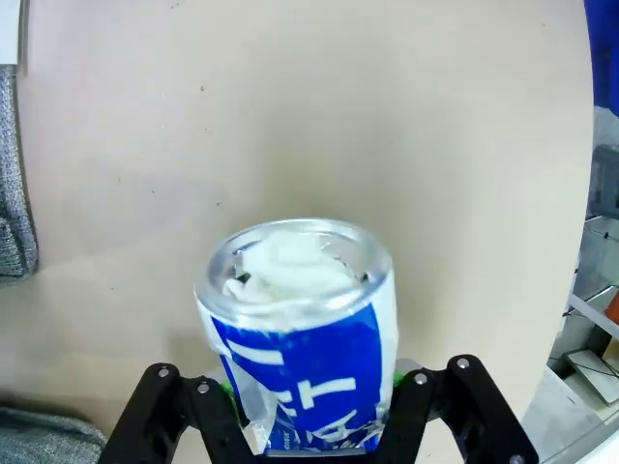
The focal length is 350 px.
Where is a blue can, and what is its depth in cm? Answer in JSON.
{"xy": [308, 362], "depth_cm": 8.2}
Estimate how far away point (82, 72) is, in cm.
10.9
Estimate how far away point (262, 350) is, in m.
0.081
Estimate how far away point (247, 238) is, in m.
0.102
